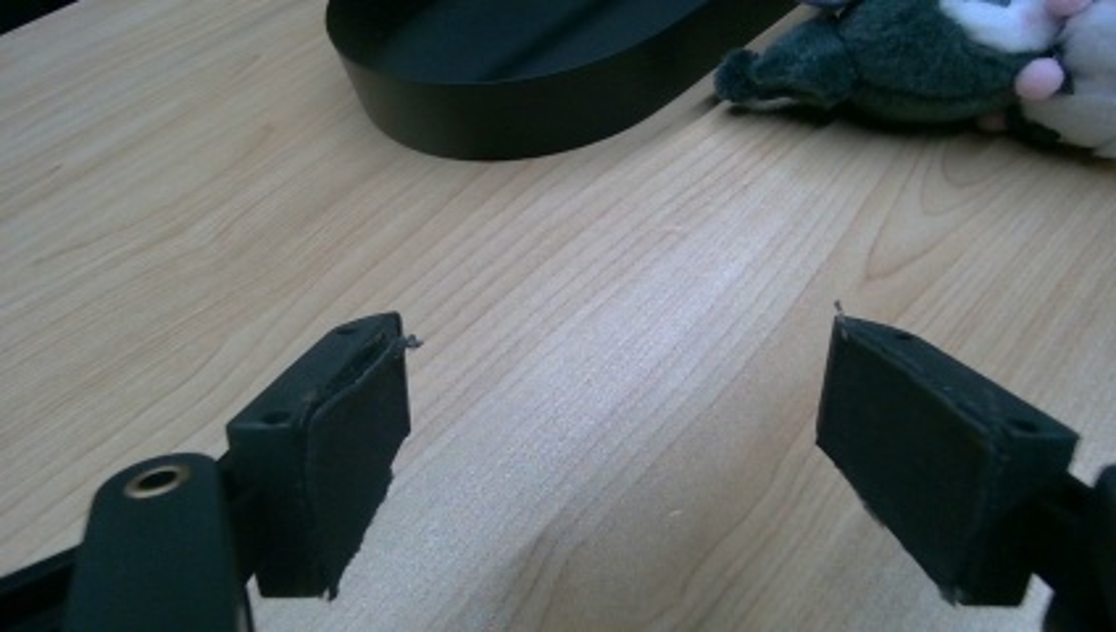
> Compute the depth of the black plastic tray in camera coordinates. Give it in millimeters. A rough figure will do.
roughly 231 millimeters
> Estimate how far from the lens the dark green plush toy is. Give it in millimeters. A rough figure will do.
roughly 159 millimeters
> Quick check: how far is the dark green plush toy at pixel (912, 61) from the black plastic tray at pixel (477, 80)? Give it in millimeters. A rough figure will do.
roughly 153 millimeters
